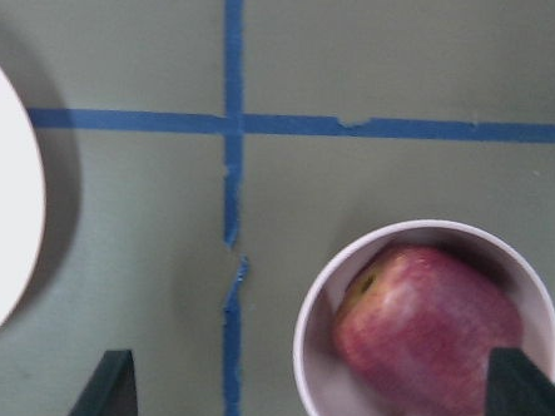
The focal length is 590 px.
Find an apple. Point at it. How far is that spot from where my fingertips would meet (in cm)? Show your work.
Where the fingertips would meet: pixel (309, 370), depth ≈ 15.9 cm
Apple: pixel (422, 318), depth ≈ 25.9 cm
Forward = object depth − fingertip depth = 25.9 − 15.9 = 10.0 cm
Right of the fingertips ≈ 5.7 cm
Down from the fingertips ≈ 0.1 cm
Distance = √(forward² + right² + down²) = √(10.0² + 5.7² + 0.1²) = 11.5 cm
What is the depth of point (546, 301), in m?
0.260
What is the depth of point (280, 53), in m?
0.300
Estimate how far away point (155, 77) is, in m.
0.298
